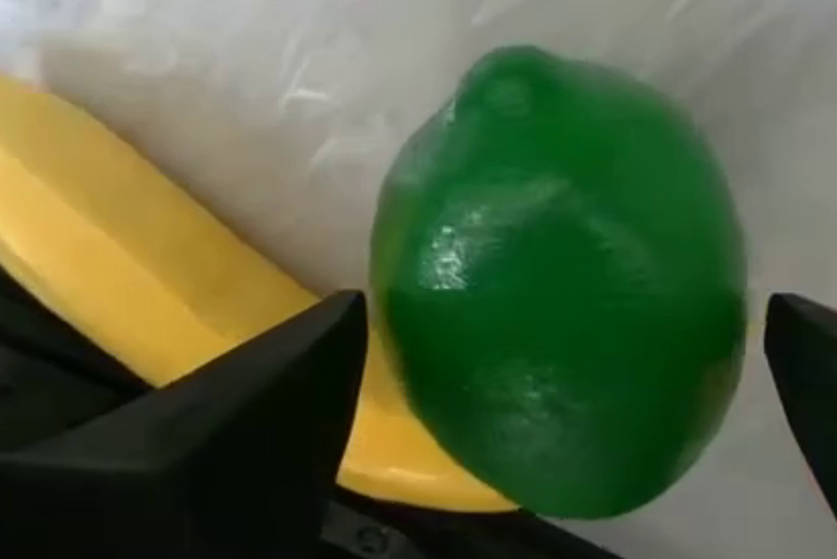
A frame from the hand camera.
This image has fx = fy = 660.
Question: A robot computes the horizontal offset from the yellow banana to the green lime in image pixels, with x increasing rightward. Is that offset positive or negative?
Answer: positive

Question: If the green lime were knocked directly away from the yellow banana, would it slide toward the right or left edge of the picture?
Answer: right

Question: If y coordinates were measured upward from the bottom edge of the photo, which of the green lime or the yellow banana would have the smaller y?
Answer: the green lime

